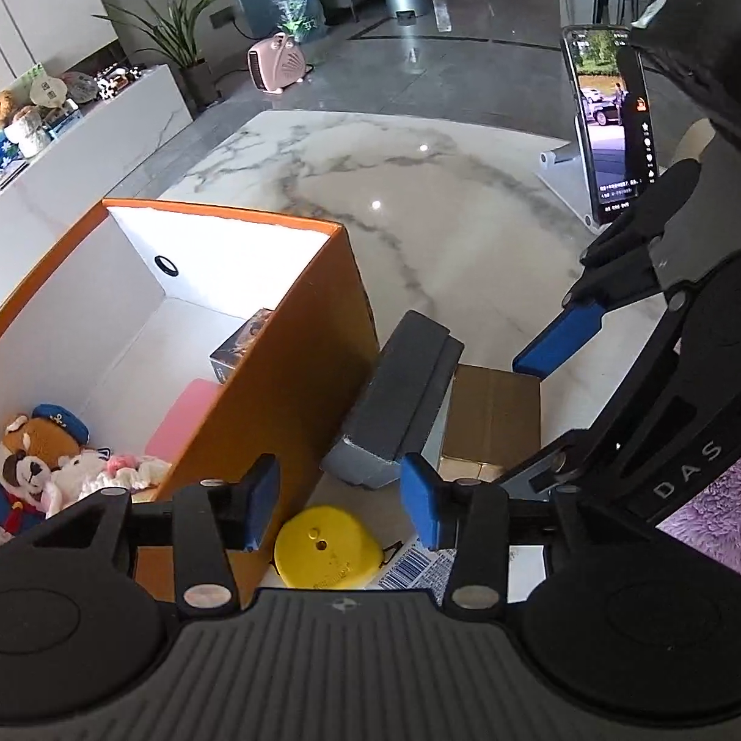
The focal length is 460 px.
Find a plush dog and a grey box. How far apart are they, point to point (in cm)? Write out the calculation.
Plush dog: pixel (47, 436), depth ≈ 26.7 cm
Grey box: pixel (390, 422), depth ≈ 20.0 cm
Difference across the image ≈ 22.8 cm
Depth difference = 26.7 - 20.0 = 6.7 cm
Straight-line distance = sqrt(difference across the image^2 + depth difference^2) = sqrt(22.8^2 + 6.7^2) = 23.8 cm
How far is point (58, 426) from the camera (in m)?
0.279
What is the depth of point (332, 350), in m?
0.230
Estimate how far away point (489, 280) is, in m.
0.326
